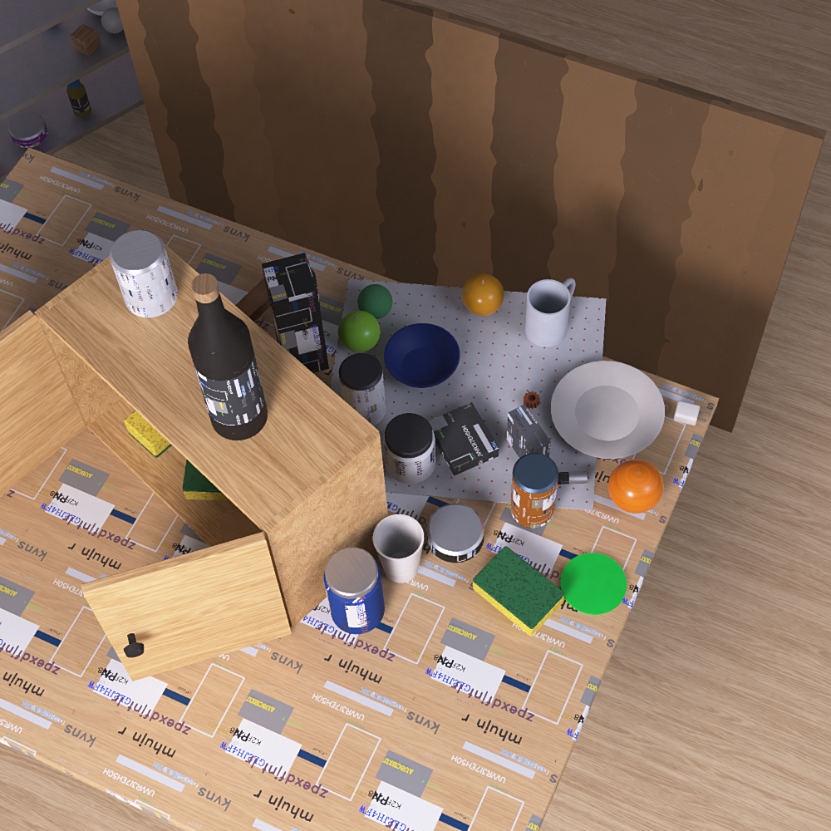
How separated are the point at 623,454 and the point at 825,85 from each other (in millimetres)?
1629

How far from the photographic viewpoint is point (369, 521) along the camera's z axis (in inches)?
82.98

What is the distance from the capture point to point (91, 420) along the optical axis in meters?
2.315

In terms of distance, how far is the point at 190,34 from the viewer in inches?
107.22

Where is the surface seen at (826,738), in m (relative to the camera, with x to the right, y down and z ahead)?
(0.750, 0.589, 2.704)

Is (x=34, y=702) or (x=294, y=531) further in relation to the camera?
(x=34, y=702)

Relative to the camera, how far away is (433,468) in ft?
7.404

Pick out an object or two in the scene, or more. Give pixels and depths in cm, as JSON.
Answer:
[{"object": "jar", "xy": [409, 448], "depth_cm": 218.3}]

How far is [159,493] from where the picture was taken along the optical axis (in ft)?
7.400

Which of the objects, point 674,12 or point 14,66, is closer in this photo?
point 14,66

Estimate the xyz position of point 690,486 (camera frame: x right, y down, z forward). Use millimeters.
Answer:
(551, 143, 2971)

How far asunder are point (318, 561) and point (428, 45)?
0.925 meters

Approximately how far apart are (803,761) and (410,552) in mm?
964

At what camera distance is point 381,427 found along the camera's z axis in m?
2.311

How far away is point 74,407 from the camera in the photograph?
89.26 inches

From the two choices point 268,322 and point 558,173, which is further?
point 558,173

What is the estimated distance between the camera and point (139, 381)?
199.5 centimetres

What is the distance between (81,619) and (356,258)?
46.88 inches
